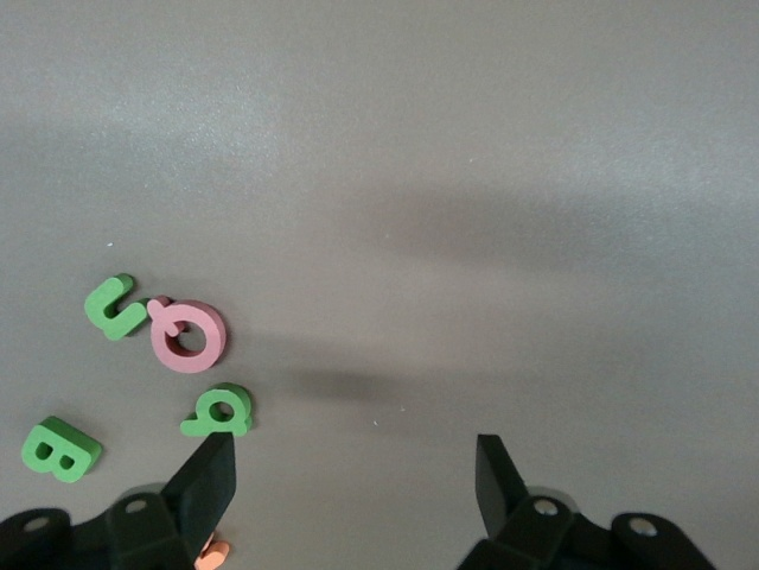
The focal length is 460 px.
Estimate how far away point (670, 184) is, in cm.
19.5
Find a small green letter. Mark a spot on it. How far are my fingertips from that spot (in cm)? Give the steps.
Where the fingertips would meet: pixel (354, 464), depth ≈ 16.4 cm
Small green letter: pixel (56, 448), depth ≈ 21.9 cm
Forward = object depth − fingertip depth = 21.9 − 16.4 = 5.5 cm
Right of the fingertips ≈ -14.7 cm
Down from the fingertips ≈ 1.4 cm
Total distance = √(forward² + right² + down²) = √(5.5² + (-14.7)² + 1.4²) = 15.8 cm
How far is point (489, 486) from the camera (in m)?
0.131
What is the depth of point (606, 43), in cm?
18.2
